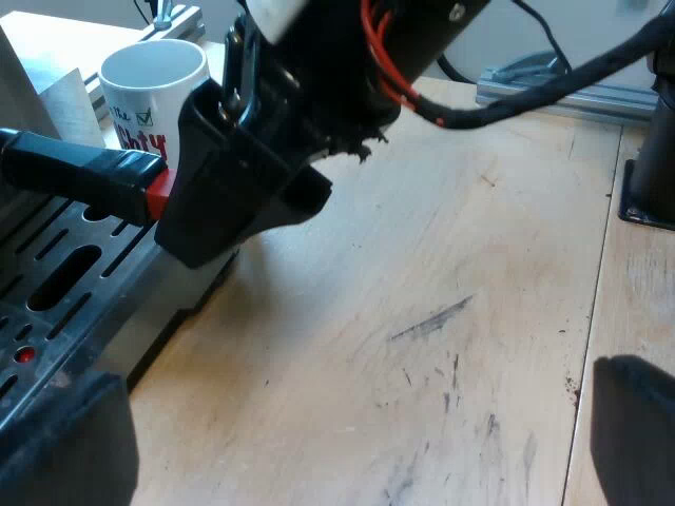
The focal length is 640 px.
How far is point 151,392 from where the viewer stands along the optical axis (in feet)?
1.264

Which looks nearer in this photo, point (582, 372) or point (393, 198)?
point (582, 372)

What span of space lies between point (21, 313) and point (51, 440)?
0.301 meters

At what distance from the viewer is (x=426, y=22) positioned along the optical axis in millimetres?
202

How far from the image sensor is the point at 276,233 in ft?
1.599

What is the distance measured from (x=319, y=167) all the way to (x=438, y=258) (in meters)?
0.148

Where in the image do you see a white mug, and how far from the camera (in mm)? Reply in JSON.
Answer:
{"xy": [153, 90], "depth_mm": 460}

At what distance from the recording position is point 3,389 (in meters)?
0.323

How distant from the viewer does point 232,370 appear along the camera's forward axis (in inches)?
15.56

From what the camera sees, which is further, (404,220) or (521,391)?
(404,220)

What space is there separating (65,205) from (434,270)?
25.3 cm

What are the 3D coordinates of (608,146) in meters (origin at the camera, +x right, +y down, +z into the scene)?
(0.227, -0.107, 0.559)

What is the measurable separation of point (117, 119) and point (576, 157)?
37.4 cm

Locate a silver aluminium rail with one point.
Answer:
[570, 97]

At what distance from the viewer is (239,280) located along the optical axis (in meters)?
0.452

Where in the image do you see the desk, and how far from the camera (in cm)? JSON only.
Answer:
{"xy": [422, 264], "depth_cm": 45.9}

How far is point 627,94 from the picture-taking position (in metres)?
0.579

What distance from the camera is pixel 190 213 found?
0.250 meters

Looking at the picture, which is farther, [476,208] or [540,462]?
[476,208]

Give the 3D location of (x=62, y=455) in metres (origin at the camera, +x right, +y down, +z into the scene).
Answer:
(-0.040, 0.027, 0.092)
